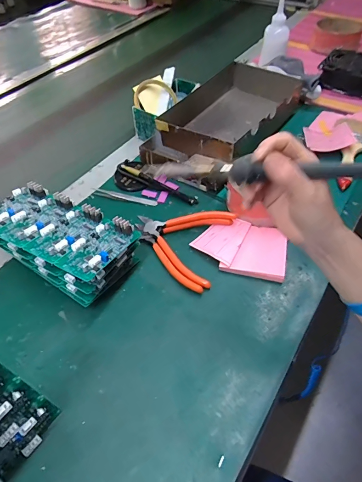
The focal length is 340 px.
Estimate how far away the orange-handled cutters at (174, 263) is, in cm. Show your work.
Edge pixels: (138, 217), (236, 217)
Physical size parallel to the image plane ≈ 14.1 cm
Size in the image = 236 − 138 = 98 px
Depth = focal length × physical size ÷ size in the image = 340 × 14.1 ÷ 98 = 48.9 cm
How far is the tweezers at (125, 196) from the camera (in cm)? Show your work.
Edge pixels: (93, 191), (157, 204)
Physical size parallel to the image plane ≈ 10.8 cm
Size in the image = √((157 − 93)² + (204 − 191)²) = 65 px
Depth = focal length × physical size ÷ size in the image = 340 × 10.8 ÷ 65 = 56.5 cm
